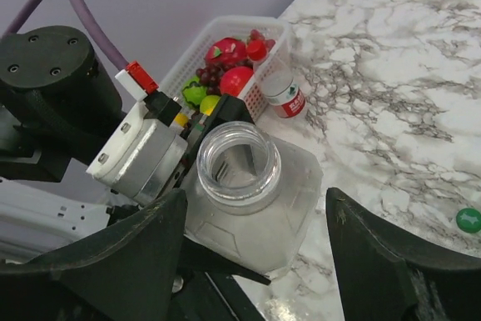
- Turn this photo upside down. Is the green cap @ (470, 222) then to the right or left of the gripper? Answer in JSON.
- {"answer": "left"}
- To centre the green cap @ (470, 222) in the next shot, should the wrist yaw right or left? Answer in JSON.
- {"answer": "right"}
